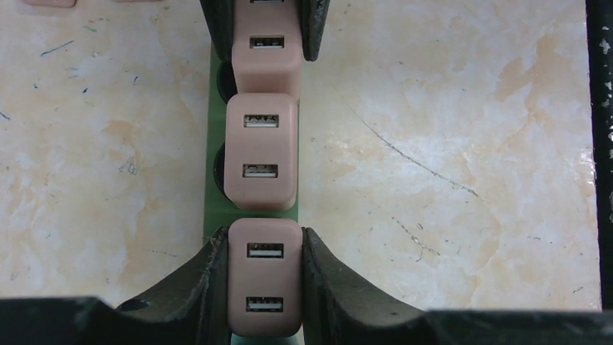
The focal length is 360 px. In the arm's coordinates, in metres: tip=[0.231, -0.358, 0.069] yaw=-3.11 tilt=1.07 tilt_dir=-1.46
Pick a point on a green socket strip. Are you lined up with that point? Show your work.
Green socket strip: at (223, 212)
Spot straight below the gripper: (266, 237)
Error right in the picture ≈ -0.023 m
Error up in the picture ≈ 0.013 m
Picture right, in the arm's axes = (cos(yaw), sin(yaw)) = (cos(-3.11), sin(-3.11)) = (-1.000, -0.032)
Picture up, in the arm's axes = (-sin(yaw), cos(yaw)) = (0.032, -1.000)
Move = error right × picture right + error up × picture up = -0.023 × (-1.000, -0.032) + 0.013 × (0.032, -1.000) = (0.023, -0.012) m
New position = tip + move = (0.231, -0.358) + (0.023, -0.012) = (0.254, -0.370) m
Length of the move = √(0.023² + (-0.012)²) = 0.026 m
Lined up (within 0.02 m)? 0.026 ≥ 0.02, so no
